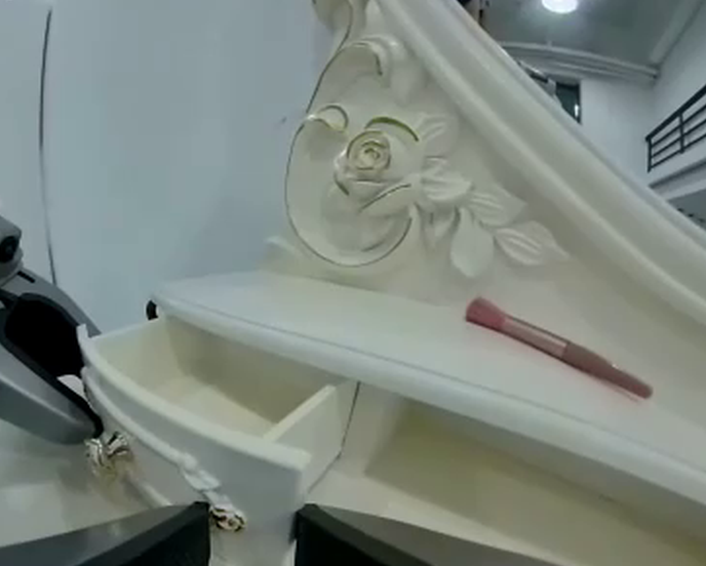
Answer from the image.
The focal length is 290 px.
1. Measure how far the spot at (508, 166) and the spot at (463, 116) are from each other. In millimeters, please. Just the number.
45
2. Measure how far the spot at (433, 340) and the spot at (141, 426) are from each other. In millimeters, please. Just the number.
140
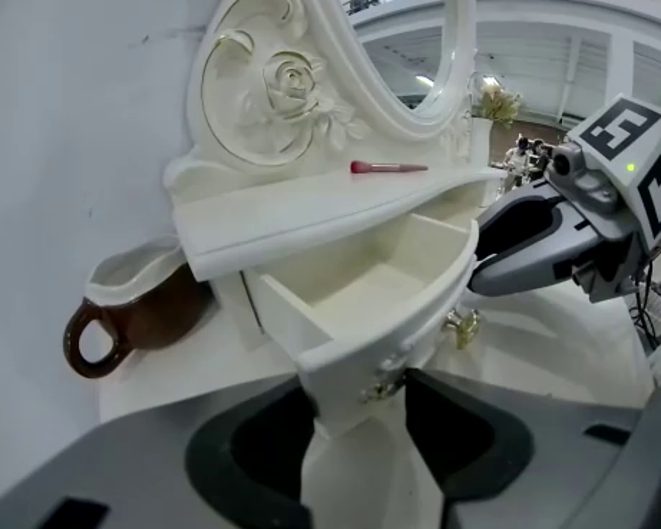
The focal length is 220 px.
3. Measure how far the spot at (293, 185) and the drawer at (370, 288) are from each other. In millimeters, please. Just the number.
131
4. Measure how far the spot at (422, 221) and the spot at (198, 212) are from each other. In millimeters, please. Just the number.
164
